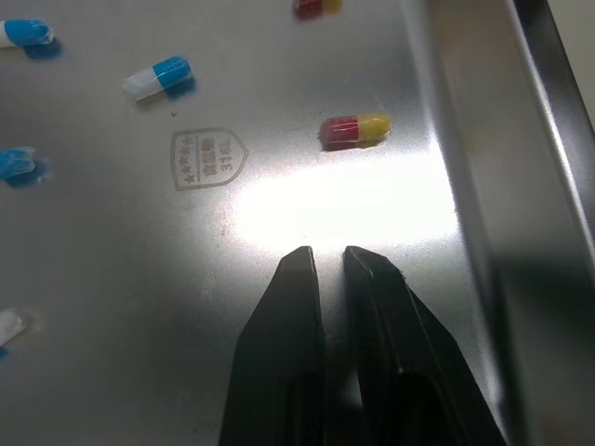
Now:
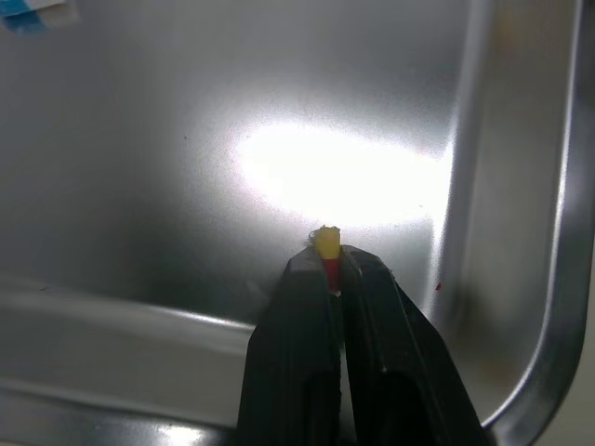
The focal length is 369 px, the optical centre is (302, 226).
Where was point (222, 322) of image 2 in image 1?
out of view
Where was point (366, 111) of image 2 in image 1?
hidden
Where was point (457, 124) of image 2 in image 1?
[477, 301]
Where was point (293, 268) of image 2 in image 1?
on the gripper
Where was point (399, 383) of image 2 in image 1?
on the gripper
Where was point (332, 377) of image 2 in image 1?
on the gripper
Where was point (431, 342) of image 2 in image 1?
on the gripper
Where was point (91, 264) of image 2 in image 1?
out of view
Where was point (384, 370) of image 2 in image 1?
on the gripper
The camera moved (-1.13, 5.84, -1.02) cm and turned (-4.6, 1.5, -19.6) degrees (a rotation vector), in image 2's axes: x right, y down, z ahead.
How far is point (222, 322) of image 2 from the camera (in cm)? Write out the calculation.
In image 1: out of view, so can't triangulate
Estimated depth ≈ 10.4 cm
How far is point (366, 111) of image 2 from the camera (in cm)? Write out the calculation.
In image 1: hidden, so can't triangulate
Estimated depth ≈ 11.5 cm
